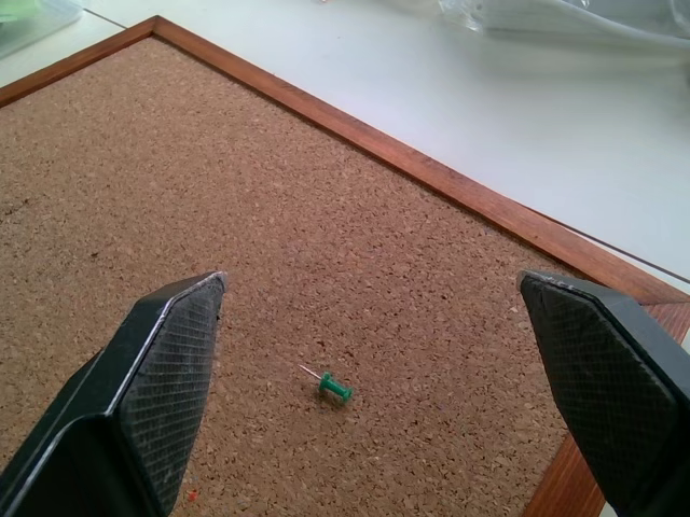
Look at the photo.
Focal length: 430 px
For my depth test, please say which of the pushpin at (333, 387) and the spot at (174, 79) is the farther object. the spot at (174, 79)
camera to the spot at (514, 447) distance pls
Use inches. 5.8 in
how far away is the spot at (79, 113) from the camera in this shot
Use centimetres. 26.8 cm
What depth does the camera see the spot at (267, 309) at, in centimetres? 18.4 cm
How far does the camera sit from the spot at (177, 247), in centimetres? 20.5 cm
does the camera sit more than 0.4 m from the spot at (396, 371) no
